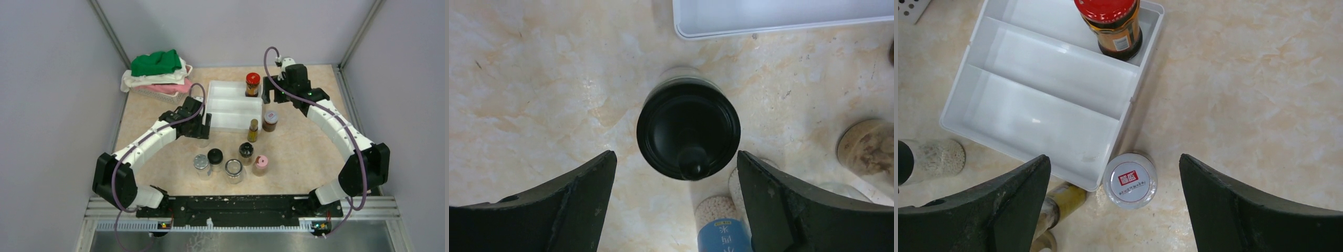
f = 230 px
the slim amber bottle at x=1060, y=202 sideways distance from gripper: left: 6.5 centimetres
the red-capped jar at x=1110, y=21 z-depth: 22.3 centimetres
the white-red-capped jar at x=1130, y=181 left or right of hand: right
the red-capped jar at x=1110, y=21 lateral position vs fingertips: left: 0.5 centimetres
